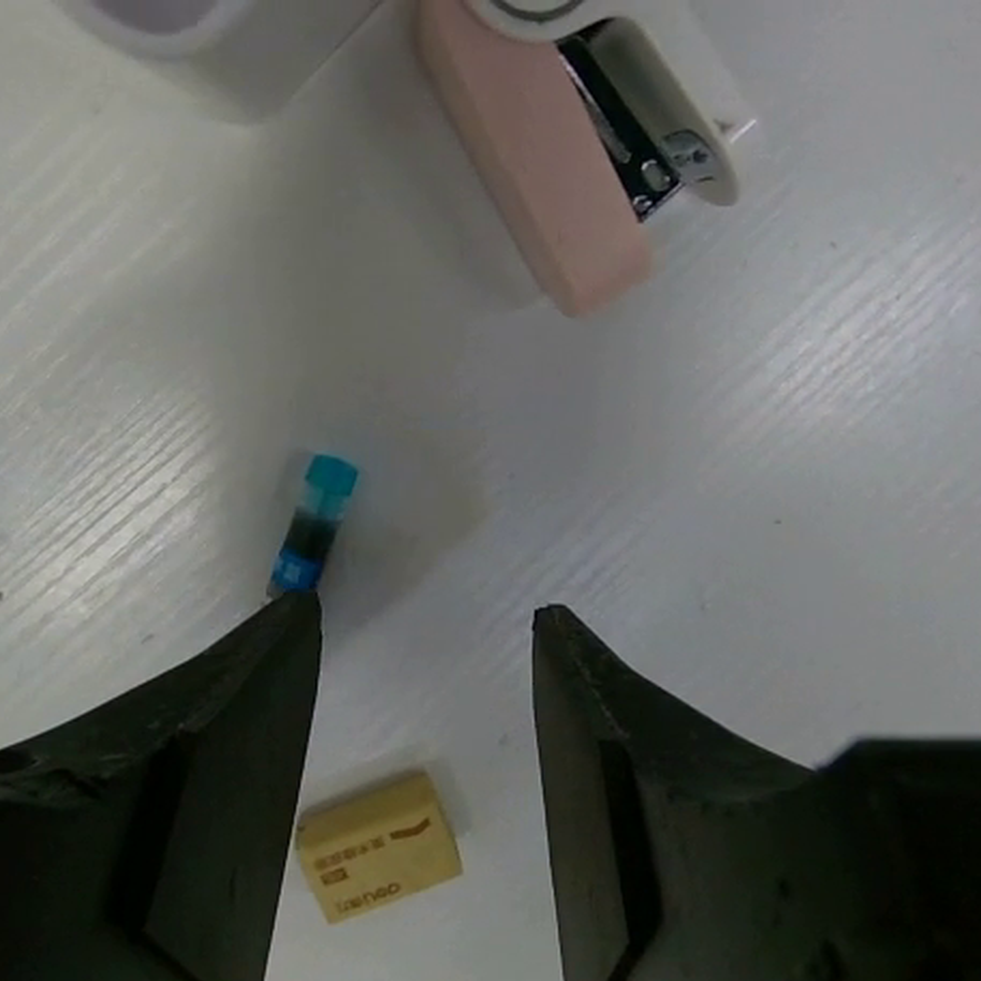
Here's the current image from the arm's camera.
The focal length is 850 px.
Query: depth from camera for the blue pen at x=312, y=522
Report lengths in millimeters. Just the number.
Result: 167
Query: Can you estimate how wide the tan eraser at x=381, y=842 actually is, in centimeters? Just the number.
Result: 3.3
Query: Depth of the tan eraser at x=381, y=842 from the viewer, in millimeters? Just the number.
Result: 183
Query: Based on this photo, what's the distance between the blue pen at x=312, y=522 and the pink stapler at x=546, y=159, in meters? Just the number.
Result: 0.079
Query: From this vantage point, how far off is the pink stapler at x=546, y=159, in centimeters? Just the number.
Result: 13.6
